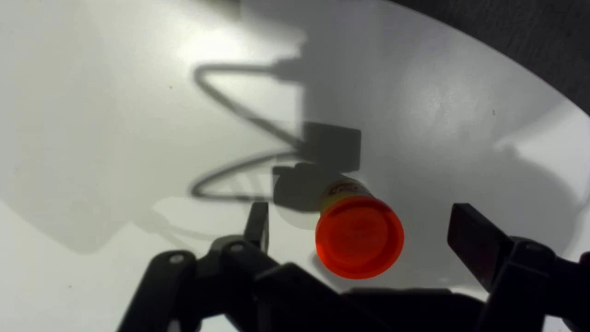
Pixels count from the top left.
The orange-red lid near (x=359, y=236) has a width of 53 mm.
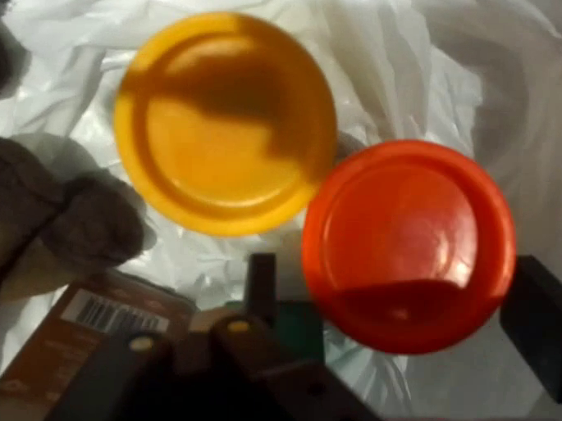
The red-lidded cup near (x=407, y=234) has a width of 51 mm.
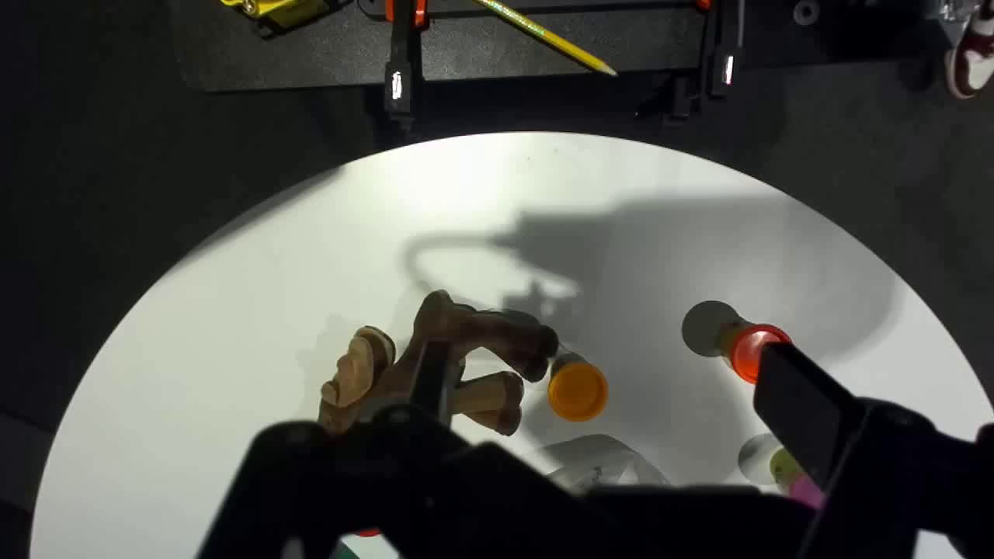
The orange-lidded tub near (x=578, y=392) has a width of 53 mm.
